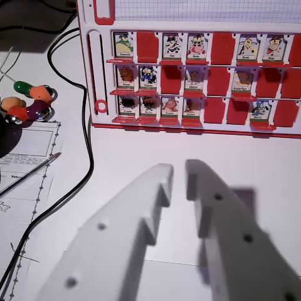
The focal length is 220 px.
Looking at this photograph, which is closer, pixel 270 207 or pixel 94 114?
pixel 270 207

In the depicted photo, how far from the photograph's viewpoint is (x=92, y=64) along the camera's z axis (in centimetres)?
28.8

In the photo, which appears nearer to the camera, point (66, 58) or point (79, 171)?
point (79, 171)

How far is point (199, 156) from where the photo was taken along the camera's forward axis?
30.5 centimetres

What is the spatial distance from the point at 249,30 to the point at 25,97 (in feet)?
1.127

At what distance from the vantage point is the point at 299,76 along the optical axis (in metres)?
0.260

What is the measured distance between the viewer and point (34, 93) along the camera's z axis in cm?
34.5

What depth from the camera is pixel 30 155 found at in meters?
0.332

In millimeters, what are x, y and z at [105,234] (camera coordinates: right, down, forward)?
(-13, 24, 64)

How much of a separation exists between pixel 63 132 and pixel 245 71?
27.3 cm

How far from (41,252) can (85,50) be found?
26.2cm

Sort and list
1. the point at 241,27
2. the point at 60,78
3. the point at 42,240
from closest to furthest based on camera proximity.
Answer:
the point at 241,27 → the point at 42,240 → the point at 60,78

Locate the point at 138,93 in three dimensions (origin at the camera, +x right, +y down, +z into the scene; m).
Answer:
(-0.017, -0.078, 0.293)

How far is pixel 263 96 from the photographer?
0.913 ft

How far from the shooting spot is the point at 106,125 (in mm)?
329

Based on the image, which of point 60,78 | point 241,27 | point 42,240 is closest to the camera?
point 241,27

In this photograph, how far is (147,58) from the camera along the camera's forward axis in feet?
0.904

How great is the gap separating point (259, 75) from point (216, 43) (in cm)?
6.9

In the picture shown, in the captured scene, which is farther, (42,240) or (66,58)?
(66,58)

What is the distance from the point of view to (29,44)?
405 millimetres

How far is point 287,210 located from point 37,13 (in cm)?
55.0

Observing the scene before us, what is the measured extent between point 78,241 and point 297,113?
12.47 inches

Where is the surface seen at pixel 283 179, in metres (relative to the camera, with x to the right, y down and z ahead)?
(0.176, 0.039, 0.283)
